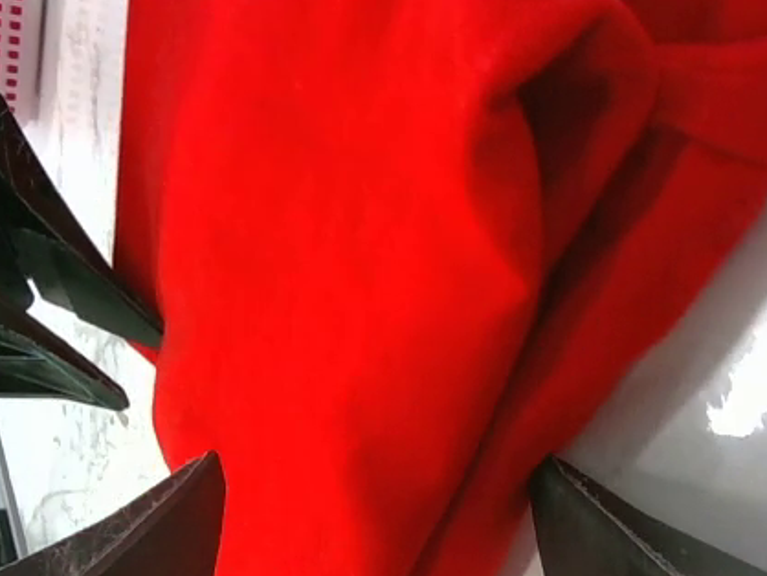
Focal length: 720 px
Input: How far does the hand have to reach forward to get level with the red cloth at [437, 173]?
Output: 3.5 cm more.
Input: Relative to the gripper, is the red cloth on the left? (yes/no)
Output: no
